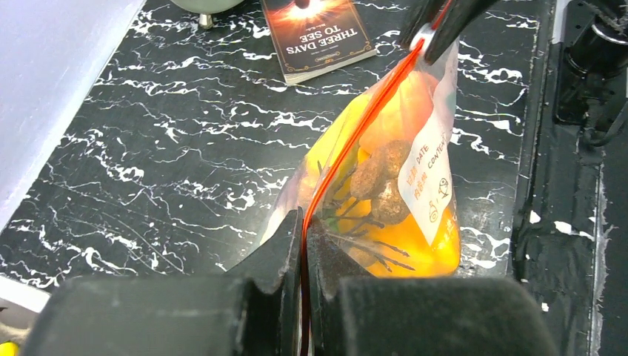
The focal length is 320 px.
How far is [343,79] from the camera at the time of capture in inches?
18.70

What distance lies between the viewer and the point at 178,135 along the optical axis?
49.9 centimetres

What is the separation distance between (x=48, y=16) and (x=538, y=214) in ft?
2.527

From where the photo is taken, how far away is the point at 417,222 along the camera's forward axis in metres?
0.181

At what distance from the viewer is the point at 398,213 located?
174 mm

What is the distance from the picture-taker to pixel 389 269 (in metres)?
0.183

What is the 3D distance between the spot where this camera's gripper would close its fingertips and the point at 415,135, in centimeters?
8.1

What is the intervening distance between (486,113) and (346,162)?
34.1cm

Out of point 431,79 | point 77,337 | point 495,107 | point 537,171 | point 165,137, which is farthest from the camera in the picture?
point 165,137

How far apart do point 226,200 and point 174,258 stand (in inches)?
4.01

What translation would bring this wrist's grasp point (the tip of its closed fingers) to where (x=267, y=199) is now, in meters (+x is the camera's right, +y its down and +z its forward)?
(-0.052, 0.005, 0.278)

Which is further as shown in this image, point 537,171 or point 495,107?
point 495,107

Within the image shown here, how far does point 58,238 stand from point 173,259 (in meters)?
0.202

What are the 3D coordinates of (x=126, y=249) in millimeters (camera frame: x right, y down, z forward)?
(-253, 95, 442)

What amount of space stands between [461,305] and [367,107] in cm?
14.3

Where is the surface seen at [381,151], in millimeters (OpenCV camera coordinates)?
(38, -15, 169)

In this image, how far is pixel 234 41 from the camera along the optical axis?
551 millimetres

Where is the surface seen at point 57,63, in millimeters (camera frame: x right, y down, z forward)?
(-434, -203, 547)

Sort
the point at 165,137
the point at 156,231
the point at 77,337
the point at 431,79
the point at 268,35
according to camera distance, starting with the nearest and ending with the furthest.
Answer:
the point at 77,337
the point at 431,79
the point at 156,231
the point at 165,137
the point at 268,35

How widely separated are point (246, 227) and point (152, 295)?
0.395 metres

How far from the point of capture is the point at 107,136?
0.530 metres

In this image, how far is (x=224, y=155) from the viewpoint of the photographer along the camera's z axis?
468 mm

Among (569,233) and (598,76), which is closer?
(569,233)

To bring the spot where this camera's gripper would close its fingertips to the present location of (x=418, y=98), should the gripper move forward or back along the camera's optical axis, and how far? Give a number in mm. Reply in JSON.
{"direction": "forward", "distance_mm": 29}

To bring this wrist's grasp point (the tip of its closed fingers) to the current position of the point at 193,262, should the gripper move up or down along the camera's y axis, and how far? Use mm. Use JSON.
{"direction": "down", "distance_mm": 87}

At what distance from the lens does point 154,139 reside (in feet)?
1.657

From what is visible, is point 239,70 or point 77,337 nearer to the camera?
point 77,337
